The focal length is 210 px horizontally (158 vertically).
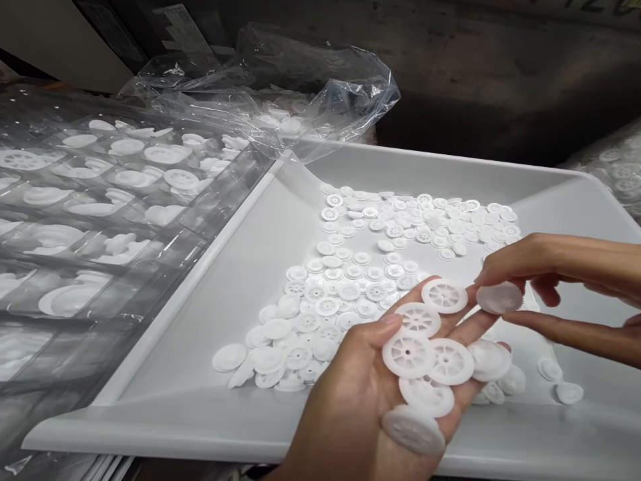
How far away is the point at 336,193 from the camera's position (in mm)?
376

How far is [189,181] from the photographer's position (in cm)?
26.5

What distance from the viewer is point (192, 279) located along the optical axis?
0.721ft

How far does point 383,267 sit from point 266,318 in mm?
157

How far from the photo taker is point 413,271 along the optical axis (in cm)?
27.1

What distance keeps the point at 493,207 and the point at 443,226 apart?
119 millimetres

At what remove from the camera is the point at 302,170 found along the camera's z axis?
0.359m

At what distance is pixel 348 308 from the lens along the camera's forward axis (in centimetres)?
25.0

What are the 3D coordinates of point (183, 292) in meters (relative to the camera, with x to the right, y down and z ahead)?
(-0.110, 0.057, 0.212)

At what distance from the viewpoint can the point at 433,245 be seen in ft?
0.974

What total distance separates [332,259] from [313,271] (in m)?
0.032

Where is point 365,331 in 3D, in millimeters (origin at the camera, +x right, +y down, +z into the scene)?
(23, 60, 105)

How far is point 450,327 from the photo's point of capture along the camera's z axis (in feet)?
0.383

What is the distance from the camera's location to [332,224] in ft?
1.105

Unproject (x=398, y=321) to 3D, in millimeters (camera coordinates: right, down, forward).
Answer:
(43, 59, 111)
